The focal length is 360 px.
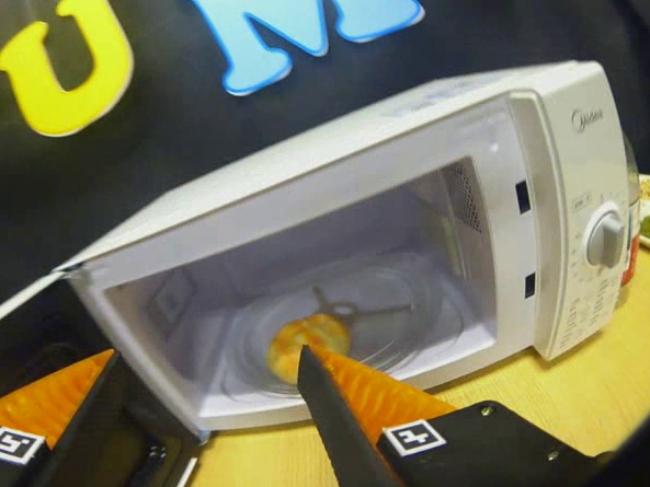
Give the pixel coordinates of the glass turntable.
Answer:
(377,321)

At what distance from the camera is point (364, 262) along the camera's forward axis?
45.5cm

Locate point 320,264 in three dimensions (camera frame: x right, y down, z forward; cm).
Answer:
(-0.5, 3.2, 49.3)

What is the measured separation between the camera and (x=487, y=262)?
0.811 ft

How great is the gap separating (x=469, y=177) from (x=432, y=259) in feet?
0.656

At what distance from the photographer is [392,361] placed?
28.3 centimetres

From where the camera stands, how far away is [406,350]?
29.0 cm

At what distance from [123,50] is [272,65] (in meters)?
0.250

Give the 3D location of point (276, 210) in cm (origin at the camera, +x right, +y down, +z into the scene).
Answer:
(-2.3, -1.8, 17.5)

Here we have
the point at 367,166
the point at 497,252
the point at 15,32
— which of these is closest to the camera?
the point at 367,166

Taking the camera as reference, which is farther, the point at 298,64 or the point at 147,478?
the point at 298,64

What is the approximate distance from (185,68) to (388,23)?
0.327 m

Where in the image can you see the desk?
[607,387]

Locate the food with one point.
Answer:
[287,351]

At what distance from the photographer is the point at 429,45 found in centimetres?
46.2

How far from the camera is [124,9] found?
1.310 ft

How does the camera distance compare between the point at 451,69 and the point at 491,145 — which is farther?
the point at 451,69

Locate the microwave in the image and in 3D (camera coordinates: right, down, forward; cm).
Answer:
[377,245], at (7.1, 0.4, 48.0)

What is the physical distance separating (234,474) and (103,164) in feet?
1.814

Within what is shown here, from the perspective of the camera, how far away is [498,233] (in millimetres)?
222

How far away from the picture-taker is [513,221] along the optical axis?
215 mm
